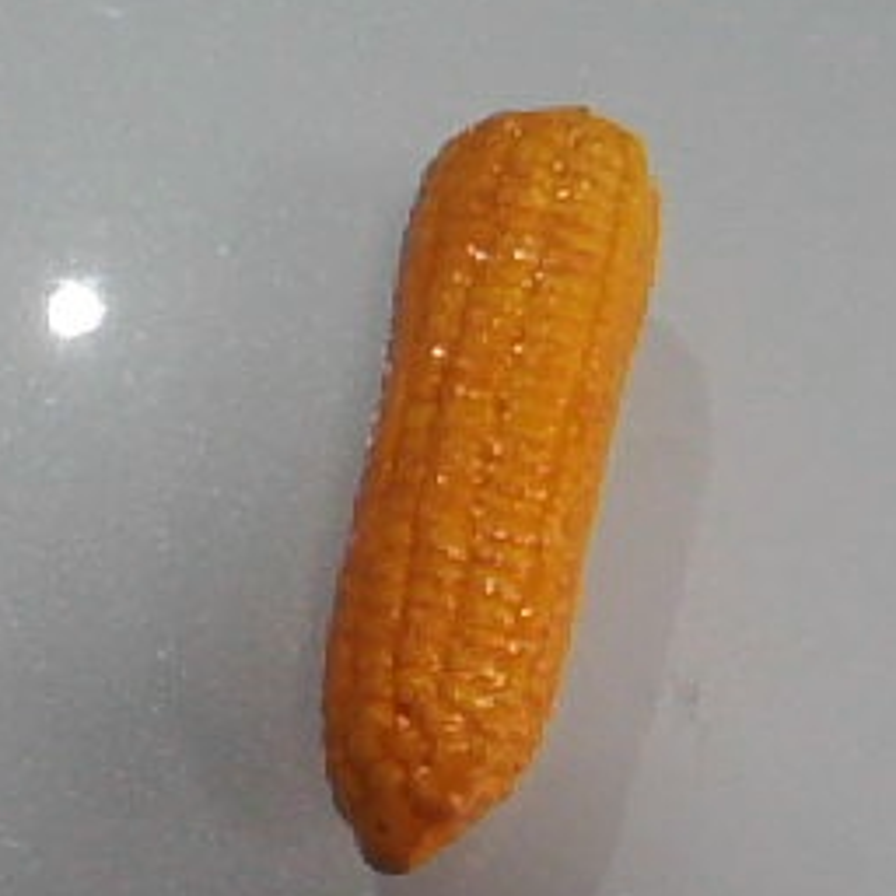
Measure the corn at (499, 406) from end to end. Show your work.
True span: about 13.1 cm
Edge pixels: (411, 865), (557, 109)
Span in the image = sqrt((557 - 411)^2 + (865 - 109)^2) = 770 px
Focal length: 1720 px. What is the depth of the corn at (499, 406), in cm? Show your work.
Depth = focal length * true span / span in the image = 1720 * 13.1 / 770 = 29.3 cm
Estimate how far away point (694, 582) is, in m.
0.310
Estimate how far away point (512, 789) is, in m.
0.281
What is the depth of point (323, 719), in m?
0.282
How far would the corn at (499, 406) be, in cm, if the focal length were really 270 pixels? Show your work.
Depth = focal length * true span / span in the image = 270 * 13.1 / 770 = 4.6 cm
